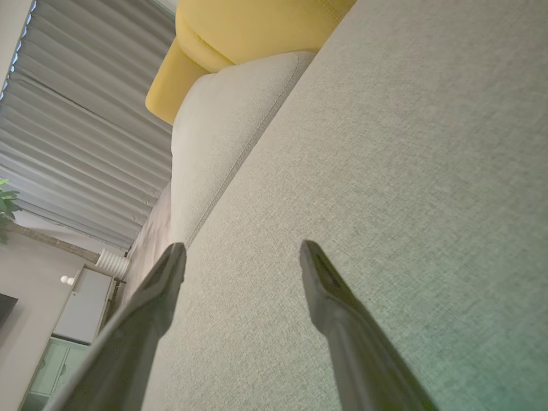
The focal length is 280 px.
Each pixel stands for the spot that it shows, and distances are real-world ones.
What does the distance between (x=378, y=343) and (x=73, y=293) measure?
3.050m

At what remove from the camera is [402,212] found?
16.4 cm

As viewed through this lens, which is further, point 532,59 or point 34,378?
point 34,378

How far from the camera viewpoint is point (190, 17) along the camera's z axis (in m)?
1.179

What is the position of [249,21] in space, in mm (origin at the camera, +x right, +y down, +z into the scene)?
(-62, -453, 722)

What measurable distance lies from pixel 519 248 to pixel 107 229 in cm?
434.8

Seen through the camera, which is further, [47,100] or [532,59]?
[47,100]

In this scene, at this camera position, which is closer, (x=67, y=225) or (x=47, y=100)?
(x=47, y=100)

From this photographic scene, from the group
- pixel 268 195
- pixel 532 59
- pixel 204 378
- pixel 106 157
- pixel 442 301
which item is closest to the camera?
pixel 442 301

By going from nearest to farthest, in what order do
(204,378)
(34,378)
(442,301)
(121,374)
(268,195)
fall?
(121,374), (442,301), (204,378), (268,195), (34,378)

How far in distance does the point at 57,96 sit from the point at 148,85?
1.027 m

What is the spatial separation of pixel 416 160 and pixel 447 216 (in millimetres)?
42

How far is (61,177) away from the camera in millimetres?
3274

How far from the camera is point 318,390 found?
14.6 centimetres

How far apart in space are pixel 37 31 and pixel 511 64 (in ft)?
13.264

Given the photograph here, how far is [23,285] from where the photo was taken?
2.397 metres

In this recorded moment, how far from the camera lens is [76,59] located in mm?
2914

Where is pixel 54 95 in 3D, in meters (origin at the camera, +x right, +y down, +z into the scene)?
(-2.477, -1.261, 2.957)

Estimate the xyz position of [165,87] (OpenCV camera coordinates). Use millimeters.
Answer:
(-982, -1072, 2532)

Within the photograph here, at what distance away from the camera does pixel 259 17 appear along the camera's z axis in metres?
0.661

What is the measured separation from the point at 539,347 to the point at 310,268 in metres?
0.086

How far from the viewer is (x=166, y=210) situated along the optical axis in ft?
9.379

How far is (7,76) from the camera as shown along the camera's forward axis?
2.727 m
